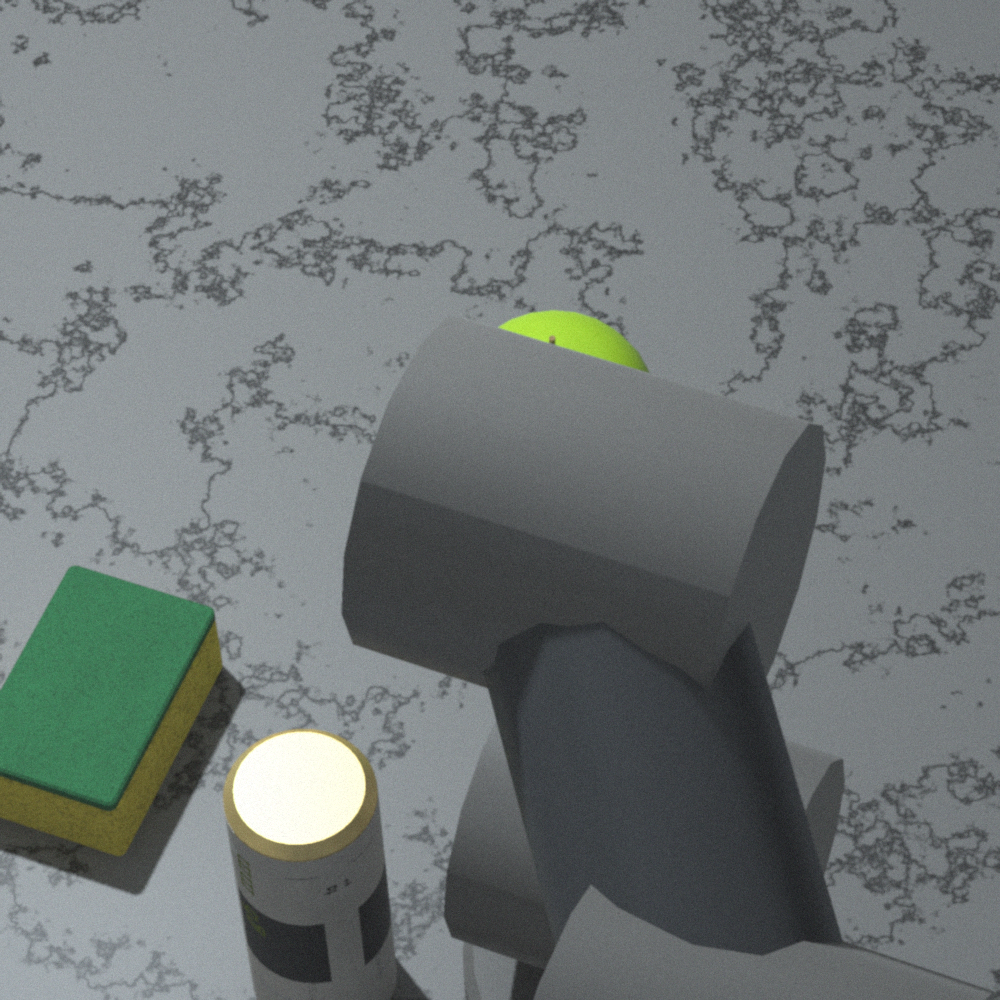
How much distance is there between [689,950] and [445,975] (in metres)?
0.408

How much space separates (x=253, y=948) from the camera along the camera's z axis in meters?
1.368

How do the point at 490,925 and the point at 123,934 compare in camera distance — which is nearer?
the point at 490,925

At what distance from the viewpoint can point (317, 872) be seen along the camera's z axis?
4.281ft

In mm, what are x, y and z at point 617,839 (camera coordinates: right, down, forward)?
(32, 92, 1037)

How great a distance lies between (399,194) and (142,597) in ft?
0.841

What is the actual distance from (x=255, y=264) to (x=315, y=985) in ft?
1.235

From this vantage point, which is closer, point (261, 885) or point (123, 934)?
point (261, 885)

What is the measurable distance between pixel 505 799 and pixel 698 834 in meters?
0.260

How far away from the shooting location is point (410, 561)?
106.7 cm

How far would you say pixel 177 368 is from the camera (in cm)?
159.2

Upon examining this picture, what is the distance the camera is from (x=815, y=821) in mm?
1303

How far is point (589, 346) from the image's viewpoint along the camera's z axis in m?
1.497

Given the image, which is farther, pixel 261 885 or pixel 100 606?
pixel 100 606

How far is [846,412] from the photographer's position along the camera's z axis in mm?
1568

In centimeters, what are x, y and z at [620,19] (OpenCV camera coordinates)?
(5.3, -21.3, 170.2)

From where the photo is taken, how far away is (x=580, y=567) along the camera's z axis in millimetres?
1051
